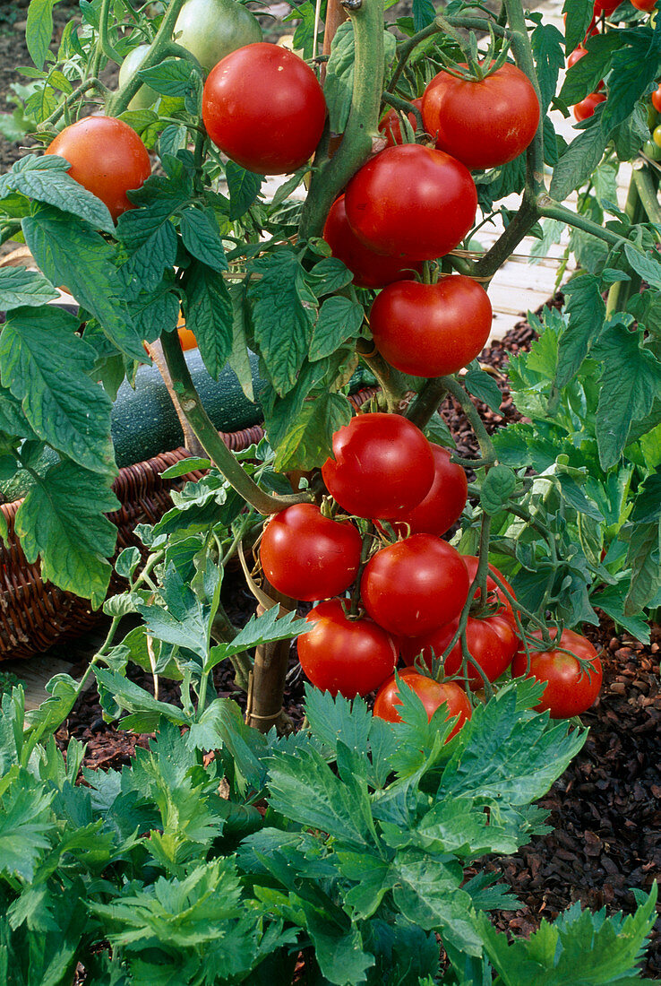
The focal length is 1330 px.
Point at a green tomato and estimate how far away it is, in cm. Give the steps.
Pixel: (128, 71)
Edges: (133, 49), (143, 108)
Apparent span = √((143 - 133)² + (108 - 49)²) = 60 px
Real span ≈ 3.7 cm
Distance from the camera = focal length × real span / apparent span = 1330 × 3.7 / 60 = 82.0 cm
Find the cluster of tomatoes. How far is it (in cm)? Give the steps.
Pixel: (402, 582)
Edges: (322, 470), (555, 715)
Apparent span = √((555 - 322)² + (715 - 470)²) = 338 px
Real span ≈ 23.3 cm
Distance from the camera = focal length × real span / apparent span = 1330 × 23.3 / 338 = 91.7 cm
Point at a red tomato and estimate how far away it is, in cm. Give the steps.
Pixel: (412, 203)
Edges: (346, 203), (476, 203)
Apparent span = 476 - 346 = 130 px
Real span ≈ 7.4 cm
Distance from the camera = focal length × real span / apparent span = 1330 × 7.4 / 130 = 75.7 cm
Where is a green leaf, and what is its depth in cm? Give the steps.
Pixel: (81, 272)
Edges: (35, 209), (145, 357)
Apparent span = √((145 - 35)² + (357 - 209)²) = 184 px
Real span ≈ 9.4 cm
Distance from the camera = focal length × real span / apparent span = 1330 × 9.4 / 184 = 67.9 cm
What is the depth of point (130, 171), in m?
0.733
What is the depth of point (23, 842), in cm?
65.2
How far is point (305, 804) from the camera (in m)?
0.694
